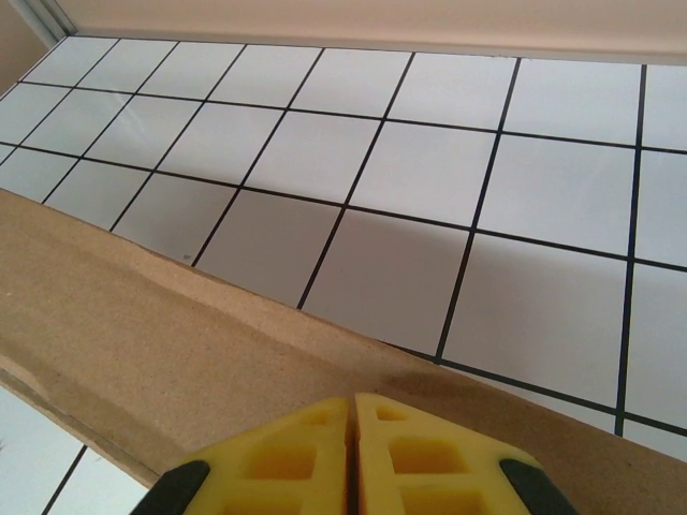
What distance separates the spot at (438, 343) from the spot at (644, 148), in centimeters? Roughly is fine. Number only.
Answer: 22
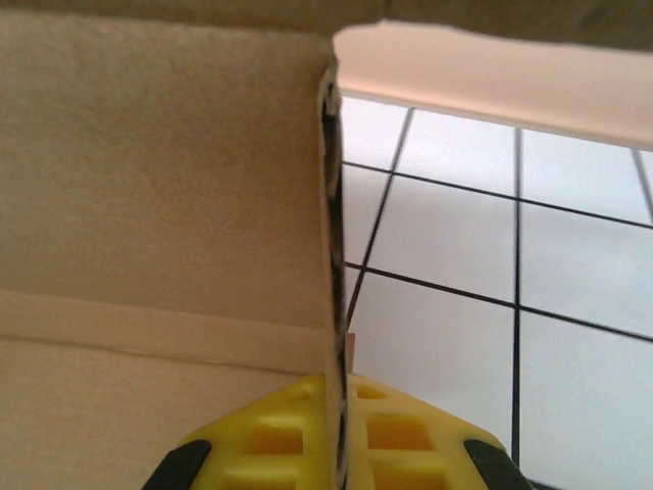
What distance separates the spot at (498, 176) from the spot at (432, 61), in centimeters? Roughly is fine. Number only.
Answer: 14
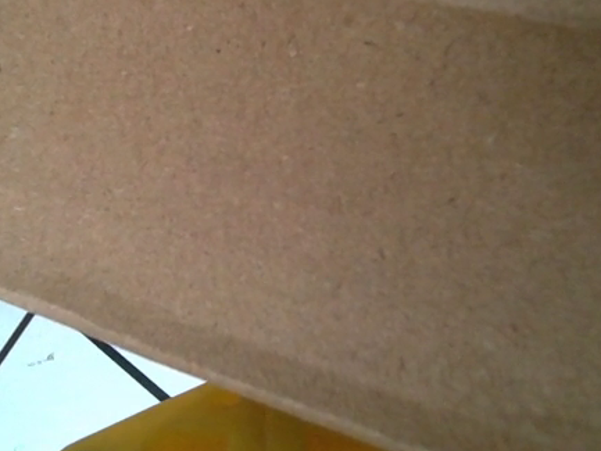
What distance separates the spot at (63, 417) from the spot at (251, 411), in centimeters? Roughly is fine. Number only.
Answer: 18
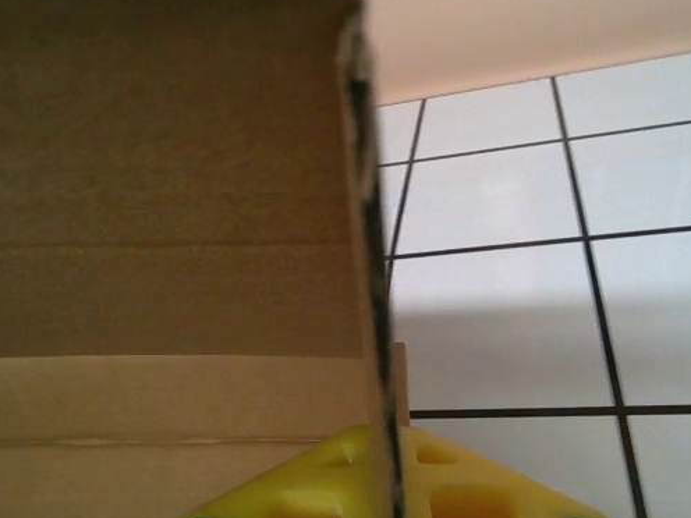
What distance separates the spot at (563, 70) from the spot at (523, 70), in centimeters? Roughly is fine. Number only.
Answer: 3
